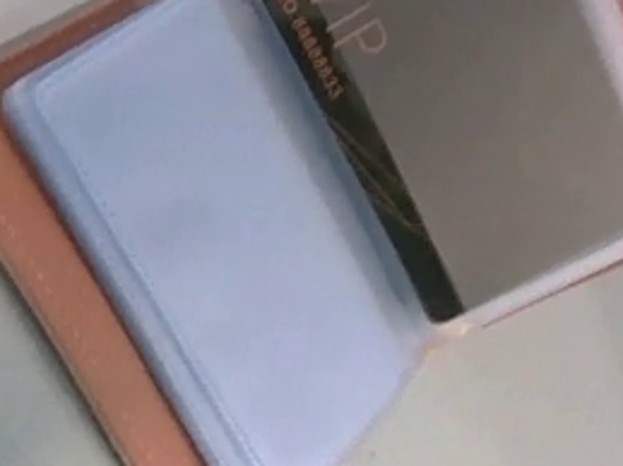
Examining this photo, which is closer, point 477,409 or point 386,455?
point 386,455

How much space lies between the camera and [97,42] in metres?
0.19

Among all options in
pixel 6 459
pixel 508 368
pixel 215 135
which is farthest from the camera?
pixel 508 368

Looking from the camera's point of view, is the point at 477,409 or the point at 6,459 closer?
the point at 6,459

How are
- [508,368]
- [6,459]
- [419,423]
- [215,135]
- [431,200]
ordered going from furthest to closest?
1. [508,368]
2. [419,423]
3. [431,200]
4. [215,135]
5. [6,459]

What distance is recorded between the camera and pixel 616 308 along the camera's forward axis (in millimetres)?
329

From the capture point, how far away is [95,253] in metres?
0.18

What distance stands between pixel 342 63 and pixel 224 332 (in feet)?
0.20

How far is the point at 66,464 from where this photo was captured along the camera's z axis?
17.4 centimetres

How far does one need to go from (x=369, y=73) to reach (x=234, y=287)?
5.3 centimetres

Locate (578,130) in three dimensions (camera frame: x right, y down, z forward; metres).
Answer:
(0.054, -0.020, 0.229)

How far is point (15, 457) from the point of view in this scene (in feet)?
0.55

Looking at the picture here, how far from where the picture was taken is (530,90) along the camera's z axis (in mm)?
225

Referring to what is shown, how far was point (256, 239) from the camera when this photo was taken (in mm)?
206

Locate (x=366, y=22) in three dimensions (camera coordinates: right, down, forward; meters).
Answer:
(0.010, -0.041, 0.217)

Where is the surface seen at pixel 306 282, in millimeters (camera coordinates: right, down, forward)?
(-2, 10, 213)

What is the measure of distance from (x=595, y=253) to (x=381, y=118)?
0.183ft

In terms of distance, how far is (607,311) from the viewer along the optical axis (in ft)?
1.07

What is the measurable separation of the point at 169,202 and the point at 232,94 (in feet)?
0.10

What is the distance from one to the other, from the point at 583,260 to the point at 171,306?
0.314ft

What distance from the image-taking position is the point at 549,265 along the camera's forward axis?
0.768 ft
